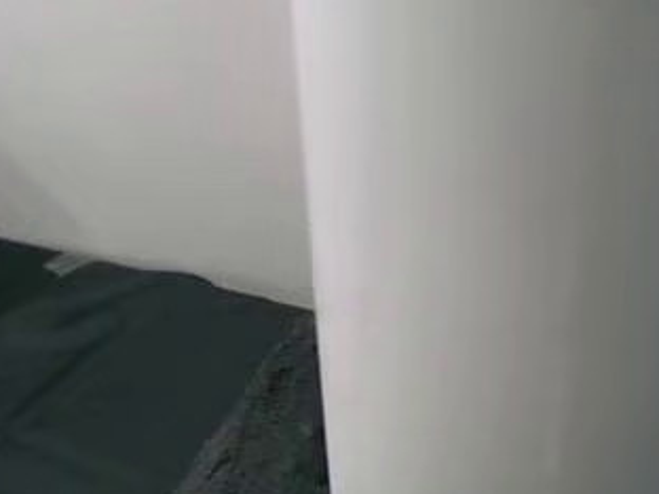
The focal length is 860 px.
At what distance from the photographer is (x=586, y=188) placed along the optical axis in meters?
0.05

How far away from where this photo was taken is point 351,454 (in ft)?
0.21

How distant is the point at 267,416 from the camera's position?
73 millimetres

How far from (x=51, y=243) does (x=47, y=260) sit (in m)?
0.03

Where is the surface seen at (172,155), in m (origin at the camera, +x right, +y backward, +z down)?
(-0.126, -0.723, -0.075)

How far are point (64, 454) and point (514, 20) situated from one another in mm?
597

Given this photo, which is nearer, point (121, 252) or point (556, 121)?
point (556, 121)

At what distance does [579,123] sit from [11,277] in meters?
0.87

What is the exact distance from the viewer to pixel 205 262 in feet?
2.54

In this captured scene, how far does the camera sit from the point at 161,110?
0.70 m

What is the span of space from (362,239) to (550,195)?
14mm

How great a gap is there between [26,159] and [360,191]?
2.738 ft

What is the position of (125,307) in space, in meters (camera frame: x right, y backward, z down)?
(-0.170, -0.756, 0.051)

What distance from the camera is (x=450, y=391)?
0.192ft

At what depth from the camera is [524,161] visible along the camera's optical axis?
0.05 meters

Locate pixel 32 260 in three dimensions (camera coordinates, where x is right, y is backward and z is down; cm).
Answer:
(-28.4, -87.7, 1.3)

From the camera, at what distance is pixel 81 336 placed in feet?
2.42

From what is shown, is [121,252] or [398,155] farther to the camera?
[121,252]

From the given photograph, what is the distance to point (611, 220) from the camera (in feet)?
0.16

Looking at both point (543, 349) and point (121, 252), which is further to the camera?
point (121, 252)
